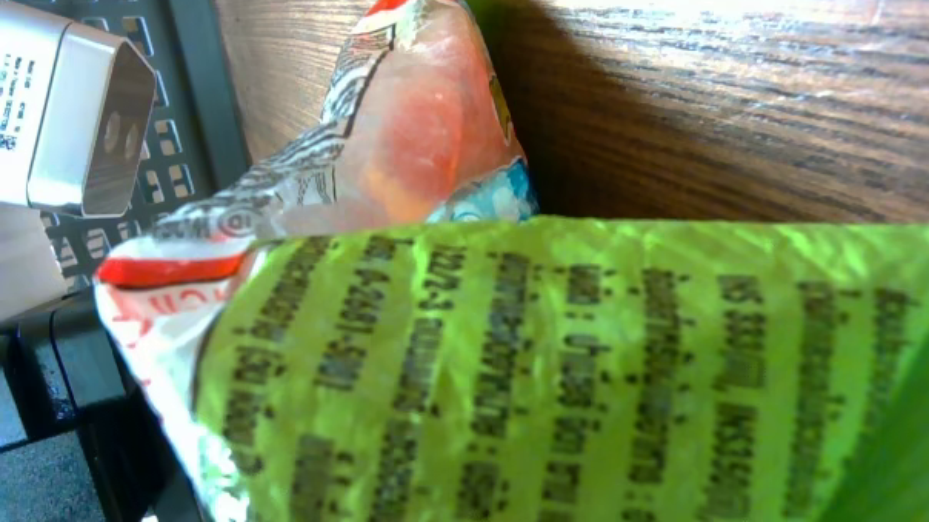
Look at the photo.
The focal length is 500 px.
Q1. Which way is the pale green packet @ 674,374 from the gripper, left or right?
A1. I'd say right.

